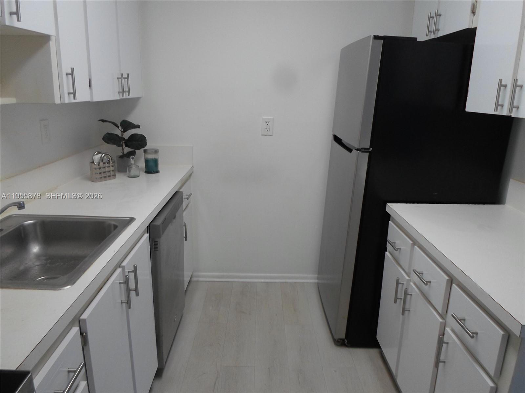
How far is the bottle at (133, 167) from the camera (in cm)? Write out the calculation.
Endpoints: (132, 155), (133, 177)
Actual span ≈ 13.7 cm
Span in the image = √((133 - 132)² + (177 - 155)²) = 22 px
Focal length ≈ 380 px
Depth = focal length × actual span / span in the image = 380 × 13.7 / 22 = 236.6 cm
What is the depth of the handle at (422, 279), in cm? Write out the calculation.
Endpoints: (414, 268), (428, 285)
Actual span ≈ 8.2 cm
Span in the image = √((428 - 414)² + (285 - 268)²) = 22 px
Depth = focal length × actual span / span in the image = 380 × 8.2 / 22 = 141.6 cm
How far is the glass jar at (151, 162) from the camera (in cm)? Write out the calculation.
Endpoints: (151, 148), (152, 173)
Actual span ≈ 16.7 cm
Span in the image = √((152 - 151)² + (173 - 148)²) = 25 px
Depth = focal length × actual span / span in the image = 380 × 16.7 / 25 = 253.8 cm
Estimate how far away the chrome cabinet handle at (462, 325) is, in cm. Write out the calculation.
Endpoints: (452, 313), (474, 337)
Actual span ≈ 10.1 cm
Span in the image = √((474 - 452)² + (337 - 313)²) = 33 px
Depth = focal length × actual span / span in the image = 380 × 10.1 / 33 = 116.3 cm
